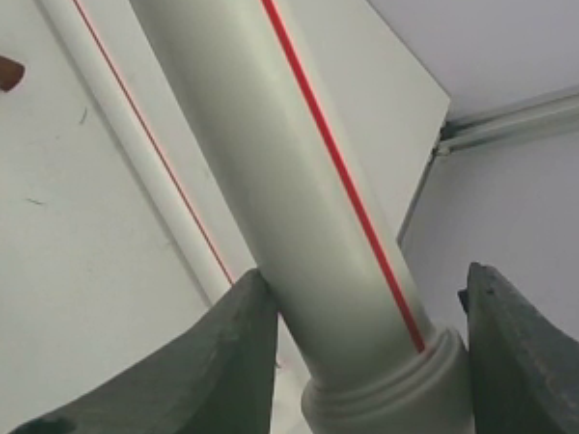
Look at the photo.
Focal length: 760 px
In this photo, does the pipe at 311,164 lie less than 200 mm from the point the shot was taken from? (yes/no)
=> Yes
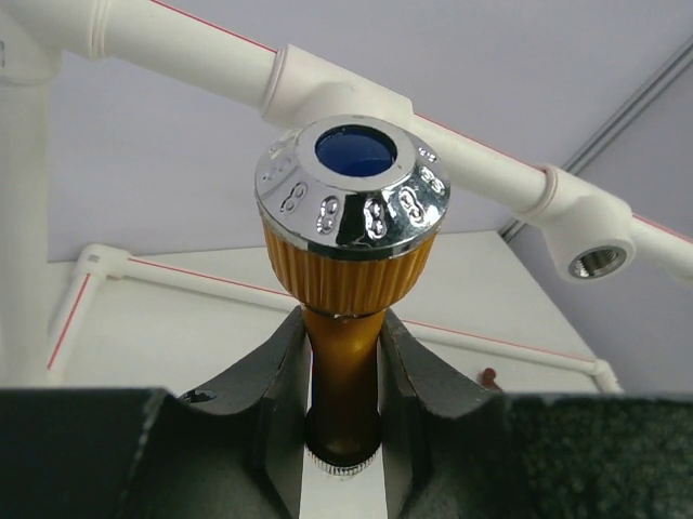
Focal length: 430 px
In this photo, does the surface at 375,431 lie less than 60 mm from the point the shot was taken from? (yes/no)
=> No
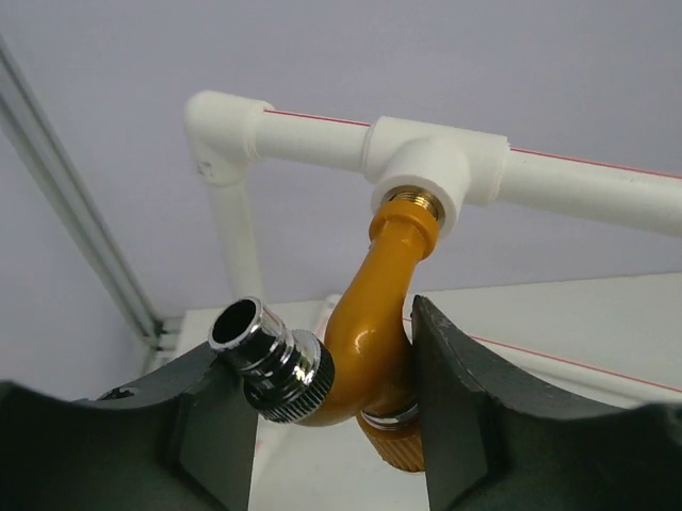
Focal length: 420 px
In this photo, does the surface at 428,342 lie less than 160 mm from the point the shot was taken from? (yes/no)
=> Yes
